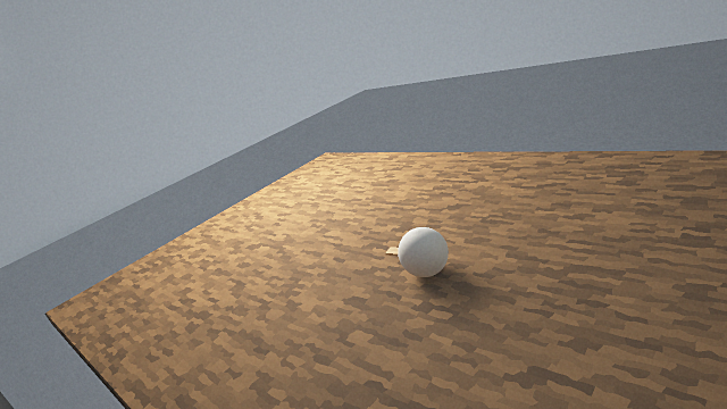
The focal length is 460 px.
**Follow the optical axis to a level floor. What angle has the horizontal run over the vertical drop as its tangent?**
68 degrees

